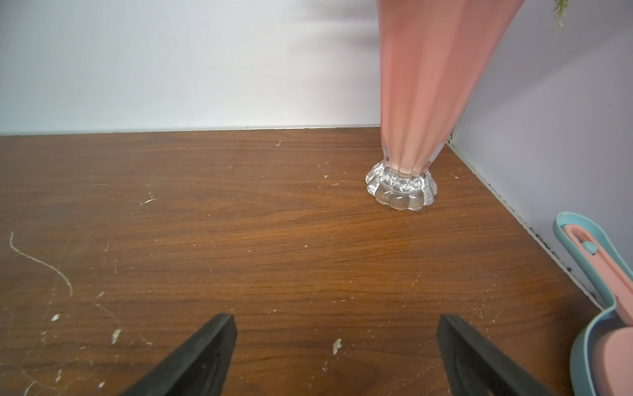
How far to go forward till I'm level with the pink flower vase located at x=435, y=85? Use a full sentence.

The fingertips would draw level with the pink flower vase located at x=435, y=85 after a forward move of 15 centimetres.

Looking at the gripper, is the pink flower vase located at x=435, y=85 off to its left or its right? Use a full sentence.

The side of the gripper that the pink flower vase located at x=435, y=85 is on is the right.

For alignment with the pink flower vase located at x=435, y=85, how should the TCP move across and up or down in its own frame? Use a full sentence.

Aligning the claw with the pink flower vase located at x=435, y=85 in the gripper's frame takes 9 centimetres to the right and 8 centimetres up.

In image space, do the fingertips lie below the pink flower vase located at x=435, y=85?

Yes.

